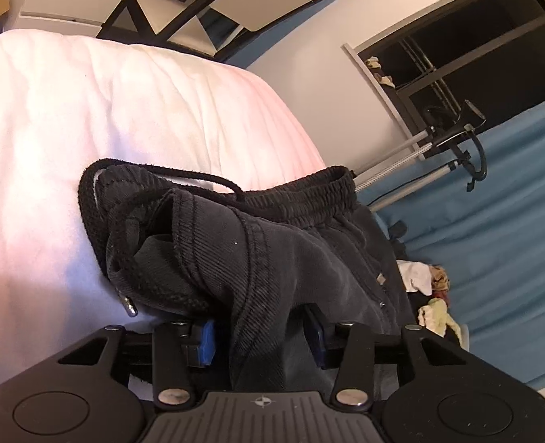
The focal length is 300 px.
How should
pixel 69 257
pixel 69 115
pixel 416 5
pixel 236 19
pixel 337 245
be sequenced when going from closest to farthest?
pixel 69 257, pixel 69 115, pixel 337 245, pixel 236 19, pixel 416 5

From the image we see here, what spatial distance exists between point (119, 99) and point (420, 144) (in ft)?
4.097

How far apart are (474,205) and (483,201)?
0.054 meters

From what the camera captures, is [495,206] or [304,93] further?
[304,93]

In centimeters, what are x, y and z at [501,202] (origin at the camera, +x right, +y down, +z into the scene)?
(112.5, -11.0, 117.8)

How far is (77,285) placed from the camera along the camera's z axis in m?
0.135

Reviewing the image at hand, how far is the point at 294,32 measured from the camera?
149.7cm

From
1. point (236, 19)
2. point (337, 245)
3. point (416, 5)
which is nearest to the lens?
point (337, 245)

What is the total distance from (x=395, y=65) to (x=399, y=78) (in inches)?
3.16

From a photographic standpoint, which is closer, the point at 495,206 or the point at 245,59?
the point at 495,206

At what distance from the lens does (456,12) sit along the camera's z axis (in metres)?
1.165

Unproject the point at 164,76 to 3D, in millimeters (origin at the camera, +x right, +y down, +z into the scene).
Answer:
(-114, -158, 286)

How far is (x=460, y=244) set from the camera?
1332 millimetres

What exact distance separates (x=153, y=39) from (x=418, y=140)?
108.4cm

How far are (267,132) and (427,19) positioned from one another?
1.570 meters

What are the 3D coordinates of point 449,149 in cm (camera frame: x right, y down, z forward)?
(76.0, -31.6, 112.6)

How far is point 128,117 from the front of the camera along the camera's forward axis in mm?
223

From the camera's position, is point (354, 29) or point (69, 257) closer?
point (69, 257)

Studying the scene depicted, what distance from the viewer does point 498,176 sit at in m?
1.158

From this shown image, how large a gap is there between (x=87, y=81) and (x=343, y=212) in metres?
0.341

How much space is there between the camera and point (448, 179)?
1.269 meters

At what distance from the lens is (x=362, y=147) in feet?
4.917

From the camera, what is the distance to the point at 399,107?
1431mm
